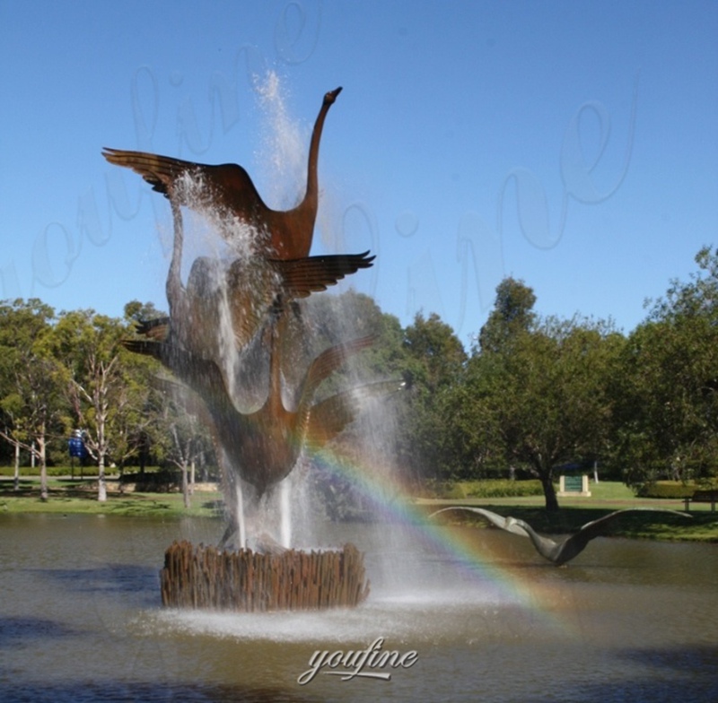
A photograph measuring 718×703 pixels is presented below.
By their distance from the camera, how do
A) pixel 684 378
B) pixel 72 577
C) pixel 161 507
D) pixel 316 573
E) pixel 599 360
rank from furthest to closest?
pixel 161 507, pixel 599 360, pixel 684 378, pixel 72 577, pixel 316 573

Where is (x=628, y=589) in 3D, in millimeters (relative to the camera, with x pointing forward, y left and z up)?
(18859, -5020, -4436)

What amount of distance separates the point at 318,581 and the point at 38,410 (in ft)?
132

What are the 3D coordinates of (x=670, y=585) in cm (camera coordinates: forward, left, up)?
(1969, -606, -454)

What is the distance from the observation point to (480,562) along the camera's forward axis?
78.1 ft

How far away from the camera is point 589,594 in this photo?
59.4 feet

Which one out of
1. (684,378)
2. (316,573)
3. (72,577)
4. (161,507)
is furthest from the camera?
(161,507)

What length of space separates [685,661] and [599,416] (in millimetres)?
25435

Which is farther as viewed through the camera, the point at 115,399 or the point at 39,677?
the point at 115,399

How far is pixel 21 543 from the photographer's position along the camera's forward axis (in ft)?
91.1

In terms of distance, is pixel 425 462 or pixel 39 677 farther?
pixel 425 462

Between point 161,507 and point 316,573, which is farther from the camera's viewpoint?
point 161,507

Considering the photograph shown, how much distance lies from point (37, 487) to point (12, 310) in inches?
405

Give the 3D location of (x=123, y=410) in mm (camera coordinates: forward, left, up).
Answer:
(49656, 11547, -2881)

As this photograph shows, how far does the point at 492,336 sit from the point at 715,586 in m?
57.2

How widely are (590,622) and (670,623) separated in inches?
49.4

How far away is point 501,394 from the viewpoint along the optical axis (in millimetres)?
38938

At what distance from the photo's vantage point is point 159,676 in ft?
35.8

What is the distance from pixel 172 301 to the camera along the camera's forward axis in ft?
53.5

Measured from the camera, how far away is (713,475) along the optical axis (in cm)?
3278

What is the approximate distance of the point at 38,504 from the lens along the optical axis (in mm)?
47219

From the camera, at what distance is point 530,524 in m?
36.8

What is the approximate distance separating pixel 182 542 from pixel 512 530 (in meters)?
8.87
